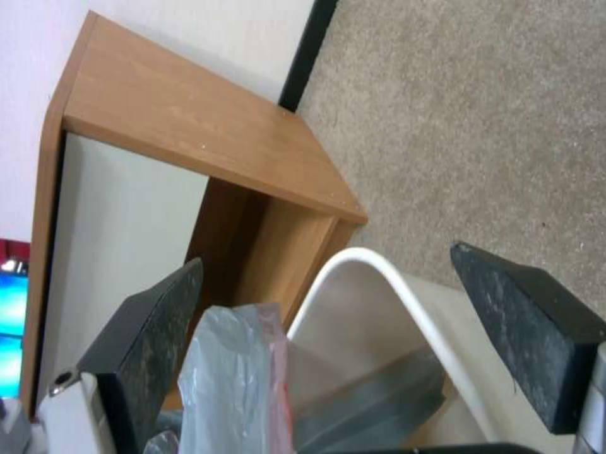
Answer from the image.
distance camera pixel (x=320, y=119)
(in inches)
27.5in from the camera.

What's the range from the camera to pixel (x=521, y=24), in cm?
Pixel (x=521, y=24) sits about 38.1cm away.

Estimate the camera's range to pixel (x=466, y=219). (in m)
About 0.402m.

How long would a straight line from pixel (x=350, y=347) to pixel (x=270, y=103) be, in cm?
Around 55.5cm, point to point.

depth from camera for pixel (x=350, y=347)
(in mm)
Maybe 257mm.

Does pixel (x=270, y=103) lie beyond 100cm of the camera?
no

